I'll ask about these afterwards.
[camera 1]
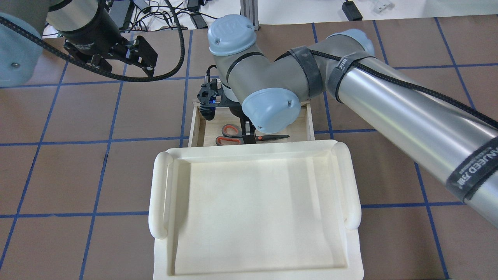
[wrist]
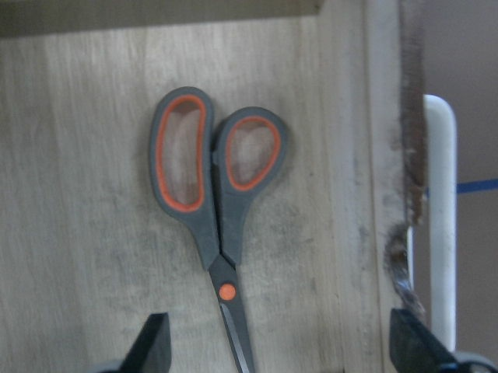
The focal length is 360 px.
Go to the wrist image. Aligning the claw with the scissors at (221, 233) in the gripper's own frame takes 3.0 centimetres left and 2.4 centimetres up.
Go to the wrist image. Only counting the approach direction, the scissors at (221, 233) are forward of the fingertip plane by 6.0 centimetres.
